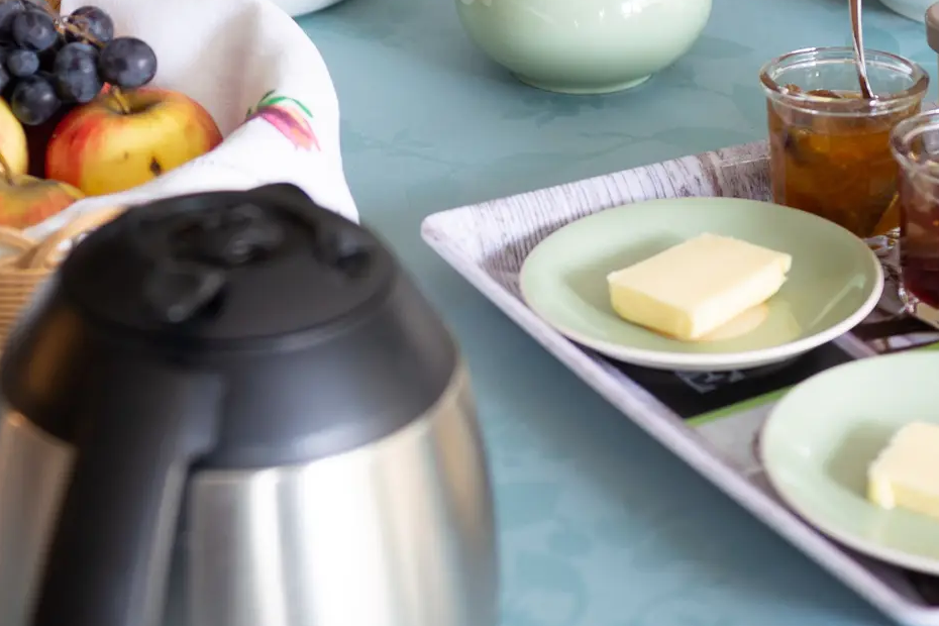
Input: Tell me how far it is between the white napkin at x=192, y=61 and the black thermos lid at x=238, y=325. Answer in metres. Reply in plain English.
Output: My estimate is 0.363 metres.
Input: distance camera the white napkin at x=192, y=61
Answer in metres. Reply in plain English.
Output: Its depth is about 1.146 metres.
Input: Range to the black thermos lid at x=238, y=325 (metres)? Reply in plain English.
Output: About 0.795 metres.
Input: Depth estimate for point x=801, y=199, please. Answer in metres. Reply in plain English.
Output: About 1.112 metres from the camera.
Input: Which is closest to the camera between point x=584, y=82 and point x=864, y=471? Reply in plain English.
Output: Point x=864, y=471.
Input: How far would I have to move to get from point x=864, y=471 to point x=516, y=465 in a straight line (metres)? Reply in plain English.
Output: Looks like 0.126 metres.
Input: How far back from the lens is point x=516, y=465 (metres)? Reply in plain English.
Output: Its depth is about 0.979 metres.
